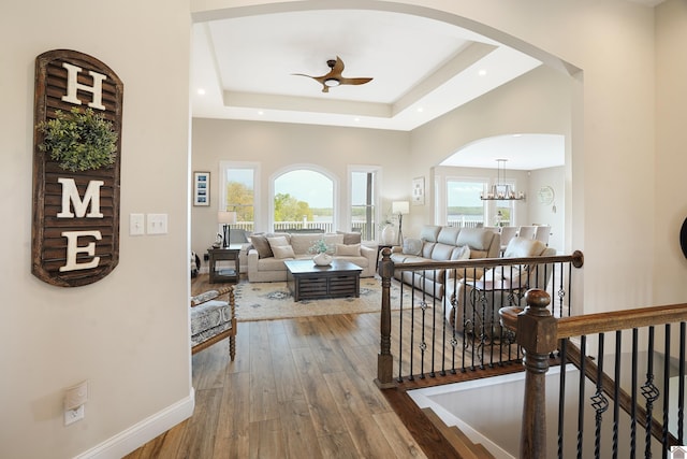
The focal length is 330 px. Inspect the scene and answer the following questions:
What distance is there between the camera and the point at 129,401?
1.80 m

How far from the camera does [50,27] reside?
60.1 inches

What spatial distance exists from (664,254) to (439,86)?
3639 mm

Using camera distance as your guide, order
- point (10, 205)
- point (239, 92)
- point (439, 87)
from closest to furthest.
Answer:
point (10, 205)
point (439, 87)
point (239, 92)

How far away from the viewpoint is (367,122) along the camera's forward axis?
7.27 m

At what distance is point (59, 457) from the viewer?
5.11 feet

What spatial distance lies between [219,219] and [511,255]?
4.91 m

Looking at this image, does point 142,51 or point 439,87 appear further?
point 439,87

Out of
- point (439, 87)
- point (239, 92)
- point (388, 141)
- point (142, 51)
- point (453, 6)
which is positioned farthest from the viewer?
point (388, 141)

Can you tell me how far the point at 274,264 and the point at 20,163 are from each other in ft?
15.5

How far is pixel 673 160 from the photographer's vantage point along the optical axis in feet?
9.43

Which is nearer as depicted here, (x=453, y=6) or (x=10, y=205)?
(x=10, y=205)

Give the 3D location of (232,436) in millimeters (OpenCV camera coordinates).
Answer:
(-636, 1187, 1917)

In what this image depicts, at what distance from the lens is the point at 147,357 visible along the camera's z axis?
6.17 ft

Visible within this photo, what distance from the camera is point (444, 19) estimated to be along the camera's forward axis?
8.32 feet

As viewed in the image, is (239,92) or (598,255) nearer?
(598,255)

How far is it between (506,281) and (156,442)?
316 cm

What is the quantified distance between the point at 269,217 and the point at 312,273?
9.55 feet

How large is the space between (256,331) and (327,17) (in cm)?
360

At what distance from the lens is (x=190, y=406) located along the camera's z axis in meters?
2.09

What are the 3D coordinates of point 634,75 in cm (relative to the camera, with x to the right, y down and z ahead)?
(257, -135, 295)

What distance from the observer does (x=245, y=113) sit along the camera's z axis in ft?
22.1

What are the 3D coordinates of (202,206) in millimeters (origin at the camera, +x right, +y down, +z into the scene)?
(-2967, -474, 7035)
